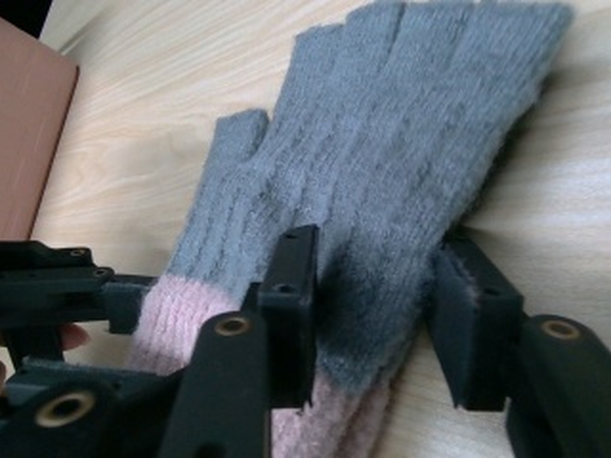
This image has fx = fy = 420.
**Question:** Given the surface at (x=600, y=92) and the surface at (x=113, y=109), return the one closer to the camera.
**Answer:** The surface at (x=600, y=92).

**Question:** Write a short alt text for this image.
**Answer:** Black gripper jaws reach around a knitted item lying on a pale wood-grain surface.

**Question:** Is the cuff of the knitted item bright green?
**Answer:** No, the cuff is pink.

**Question:** Find the distance between the surface at (x=174, y=168) and the camera. (Unit: meters)
**Answer:** 0.227 meters.

**Question:** Is the surface at (x=136, y=60) more in the foreground than the glove near (x=403, y=123)? Reply YES or NO.
**Answer:** NO.

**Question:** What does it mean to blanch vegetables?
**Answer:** Boil briefly, then cool in ice water.

**Question:** Depth check: is the surface at (x=144, y=405) in front of the surface at (x=100, y=212) from the camera's point of view? Reply YES or NO.
**Answer:** YES.

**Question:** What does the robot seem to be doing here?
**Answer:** It seems to be grasping a knitted glove to pick it up or move it.

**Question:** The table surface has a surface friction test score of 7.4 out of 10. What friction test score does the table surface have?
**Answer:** The table surface scored 7.4 out of 10.

